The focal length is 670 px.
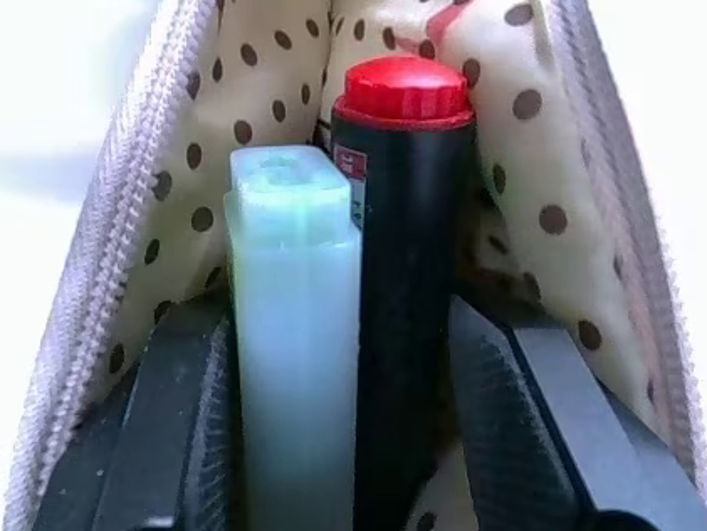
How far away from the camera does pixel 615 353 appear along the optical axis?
3.14 inches

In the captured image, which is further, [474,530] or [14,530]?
[474,530]

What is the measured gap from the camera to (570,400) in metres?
0.068

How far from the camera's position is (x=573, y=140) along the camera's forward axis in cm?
8.0

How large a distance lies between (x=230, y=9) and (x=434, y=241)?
4.2 centimetres

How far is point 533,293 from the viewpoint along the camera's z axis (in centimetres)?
9.0

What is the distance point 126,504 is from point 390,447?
0.047 metres

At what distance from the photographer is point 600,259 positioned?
0.264 ft

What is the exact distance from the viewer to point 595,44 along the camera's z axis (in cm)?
7.8

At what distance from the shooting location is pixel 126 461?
6.2 centimetres

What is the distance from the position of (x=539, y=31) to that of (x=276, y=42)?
0.141ft

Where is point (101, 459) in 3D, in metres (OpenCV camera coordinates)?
(-0.025, 0.019, 0.063)

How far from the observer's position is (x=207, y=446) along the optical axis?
68mm

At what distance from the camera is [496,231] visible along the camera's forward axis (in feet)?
0.313

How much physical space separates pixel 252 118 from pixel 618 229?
0.053m

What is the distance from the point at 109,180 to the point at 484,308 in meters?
0.050

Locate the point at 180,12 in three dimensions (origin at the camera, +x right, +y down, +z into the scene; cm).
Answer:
(-2.0, -3.0, 7.5)

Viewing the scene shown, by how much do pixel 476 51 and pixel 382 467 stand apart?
6.1cm

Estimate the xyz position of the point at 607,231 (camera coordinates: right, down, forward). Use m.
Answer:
(0.029, -0.004, 0.079)
